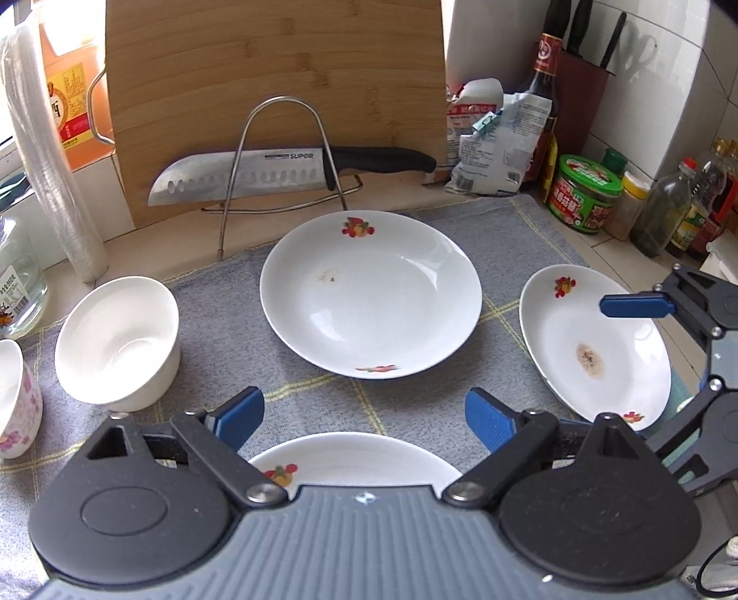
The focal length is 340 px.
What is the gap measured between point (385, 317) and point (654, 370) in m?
0.273

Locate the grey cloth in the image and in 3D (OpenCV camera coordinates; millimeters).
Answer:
[492, 238], at (147, -82, 377)

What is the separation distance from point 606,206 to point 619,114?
18.9 centimetres

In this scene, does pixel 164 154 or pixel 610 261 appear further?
pixel 610 261

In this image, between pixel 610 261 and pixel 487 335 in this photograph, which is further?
pixel 610 261

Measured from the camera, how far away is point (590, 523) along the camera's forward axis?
0.043 m

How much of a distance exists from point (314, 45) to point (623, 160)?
45.7cm

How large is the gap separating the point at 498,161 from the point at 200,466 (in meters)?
0.452

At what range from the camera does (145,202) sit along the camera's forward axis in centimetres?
26.5

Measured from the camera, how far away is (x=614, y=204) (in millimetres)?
396

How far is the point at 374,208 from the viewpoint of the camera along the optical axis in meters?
0.394

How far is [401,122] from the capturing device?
335mm

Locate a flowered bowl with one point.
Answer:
[16,396]

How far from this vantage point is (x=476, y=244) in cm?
36.7

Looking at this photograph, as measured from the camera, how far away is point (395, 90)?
31.4 centimetres

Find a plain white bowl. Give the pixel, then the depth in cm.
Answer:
[115, 342], 23.4 cm

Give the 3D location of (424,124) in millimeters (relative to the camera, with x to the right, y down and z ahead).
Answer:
(66, -209, 347)

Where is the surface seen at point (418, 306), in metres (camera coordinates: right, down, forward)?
(0.045, -0.002, 0.298)

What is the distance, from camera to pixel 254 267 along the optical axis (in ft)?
1.044

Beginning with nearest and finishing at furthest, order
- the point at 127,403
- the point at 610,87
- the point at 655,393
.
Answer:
the point at 127,403 < the point at 655,393 < the point at 610,87
